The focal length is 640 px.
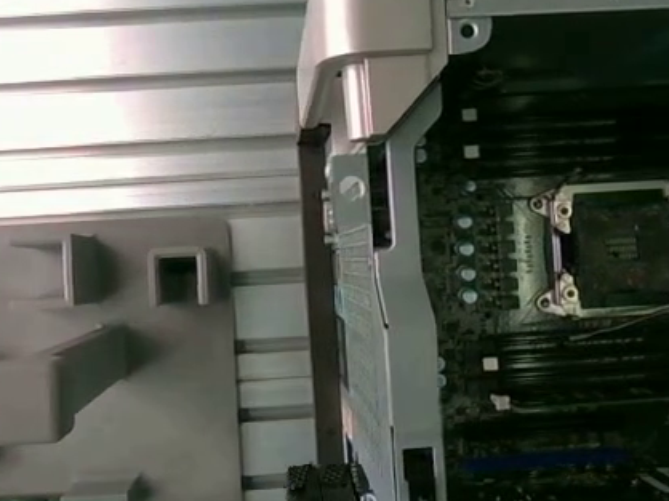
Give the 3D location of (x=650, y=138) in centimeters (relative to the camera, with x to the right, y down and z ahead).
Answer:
(17.9, -6.4, 37.4)

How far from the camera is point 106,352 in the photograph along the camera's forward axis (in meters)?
0.318

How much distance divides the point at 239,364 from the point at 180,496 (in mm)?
82

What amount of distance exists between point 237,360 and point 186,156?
12.4 cm

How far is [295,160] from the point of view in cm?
37.5

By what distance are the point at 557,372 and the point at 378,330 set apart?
187 millimetres

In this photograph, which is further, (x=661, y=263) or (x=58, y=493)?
(x=661, y=263)

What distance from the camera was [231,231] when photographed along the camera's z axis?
370mm

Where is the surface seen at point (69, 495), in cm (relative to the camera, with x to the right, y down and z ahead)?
(-14.4, 13.4, 33.5)

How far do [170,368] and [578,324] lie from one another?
23.3 centimetres

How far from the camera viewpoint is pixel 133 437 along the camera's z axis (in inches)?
14.03

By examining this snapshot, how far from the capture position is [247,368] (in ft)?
1.212

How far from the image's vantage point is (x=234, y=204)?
370mm

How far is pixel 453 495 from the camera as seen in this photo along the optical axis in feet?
1.073

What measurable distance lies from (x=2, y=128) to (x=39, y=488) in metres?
0.210

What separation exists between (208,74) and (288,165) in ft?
0.236

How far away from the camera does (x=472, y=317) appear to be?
0.364 meters

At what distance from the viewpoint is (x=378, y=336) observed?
0.221 meters

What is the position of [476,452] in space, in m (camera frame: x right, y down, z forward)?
(0.078, 0.113, 0.363)
